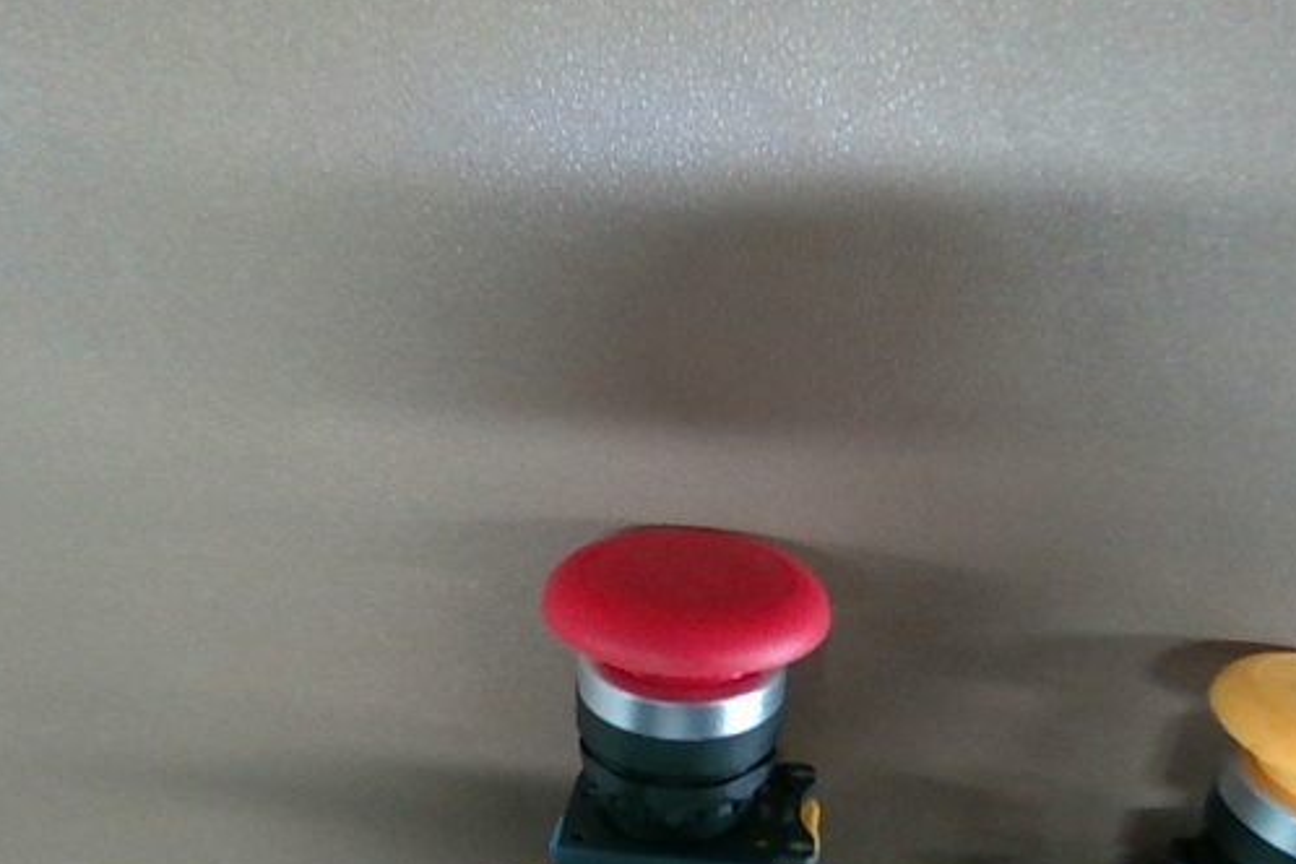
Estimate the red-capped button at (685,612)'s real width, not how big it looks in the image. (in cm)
3.9

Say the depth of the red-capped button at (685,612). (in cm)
13.7

